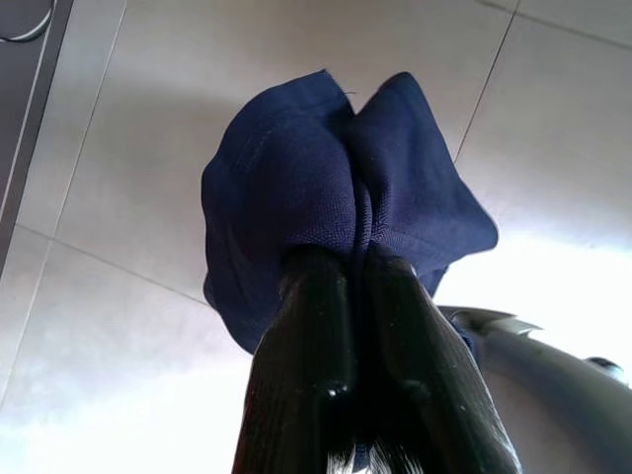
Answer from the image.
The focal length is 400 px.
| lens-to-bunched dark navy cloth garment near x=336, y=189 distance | 4.0 inches |
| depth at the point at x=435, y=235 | 4.8 inches |
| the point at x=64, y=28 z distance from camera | 27.0 inches |
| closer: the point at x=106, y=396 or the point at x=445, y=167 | the point at x=445, y=167 |
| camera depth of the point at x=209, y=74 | 25.3 inches |
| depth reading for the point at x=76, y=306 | 28.2 inches |
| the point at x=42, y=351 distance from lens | 29.0 inches |
